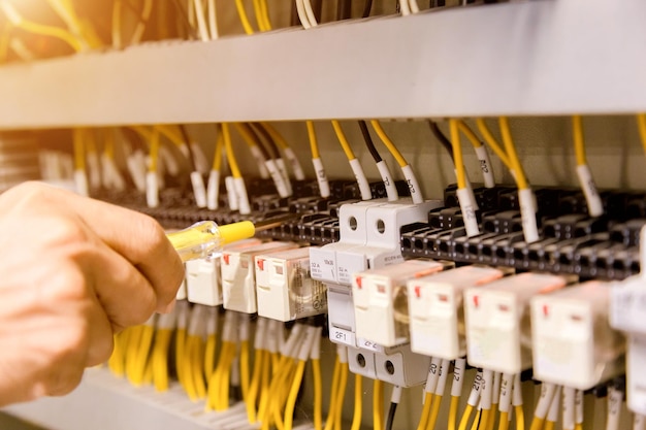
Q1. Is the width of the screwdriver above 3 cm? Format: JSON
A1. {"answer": false}

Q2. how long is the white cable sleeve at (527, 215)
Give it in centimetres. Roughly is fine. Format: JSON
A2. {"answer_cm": 2}

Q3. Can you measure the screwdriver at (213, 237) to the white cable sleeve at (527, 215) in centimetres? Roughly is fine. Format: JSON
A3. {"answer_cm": 14}

